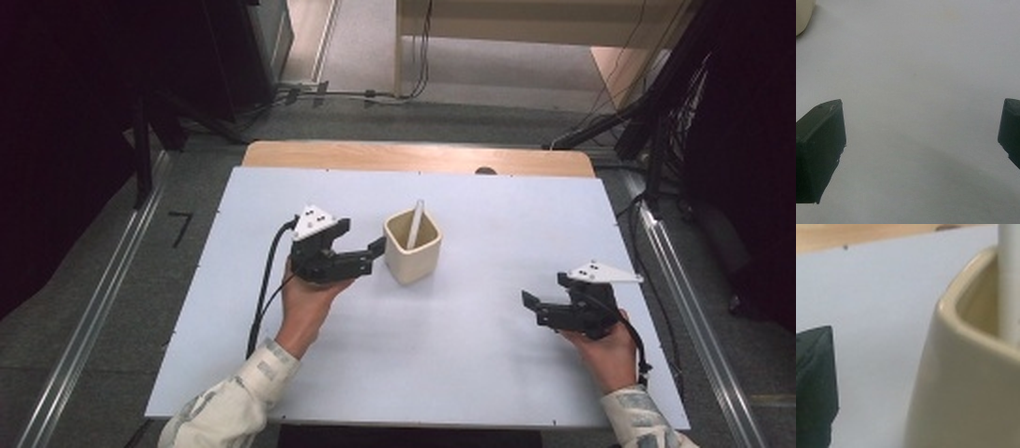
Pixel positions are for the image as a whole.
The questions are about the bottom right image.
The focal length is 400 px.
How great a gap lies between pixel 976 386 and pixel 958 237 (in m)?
0.300

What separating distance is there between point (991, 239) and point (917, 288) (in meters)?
0.135

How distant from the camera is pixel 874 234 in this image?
44.7cm

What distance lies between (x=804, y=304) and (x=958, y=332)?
0.191 m

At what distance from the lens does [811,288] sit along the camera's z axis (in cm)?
32.7

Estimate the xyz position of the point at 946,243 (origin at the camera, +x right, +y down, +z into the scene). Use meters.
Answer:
(0.041, -0.095, 0.415)

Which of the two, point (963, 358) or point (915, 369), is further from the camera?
point (915, 369)

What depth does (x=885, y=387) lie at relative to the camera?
26.4cm

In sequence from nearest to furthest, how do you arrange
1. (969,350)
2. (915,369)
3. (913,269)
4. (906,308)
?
(969,350), (915,369), (906,308), (913,269)

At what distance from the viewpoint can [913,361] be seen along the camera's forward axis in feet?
0.936

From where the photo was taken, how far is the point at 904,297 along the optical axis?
33.8 centimetres

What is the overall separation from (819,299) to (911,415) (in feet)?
0.514

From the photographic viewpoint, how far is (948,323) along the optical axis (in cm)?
15.0

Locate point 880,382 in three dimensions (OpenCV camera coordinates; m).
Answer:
(-0.018, 0.031, 0.267)

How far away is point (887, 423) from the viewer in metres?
0.244

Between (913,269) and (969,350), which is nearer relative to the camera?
(969,350)

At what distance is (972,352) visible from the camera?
14.8cm

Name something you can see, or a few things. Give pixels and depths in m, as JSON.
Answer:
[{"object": "cup", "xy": [1018, 402], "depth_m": 0.150}]
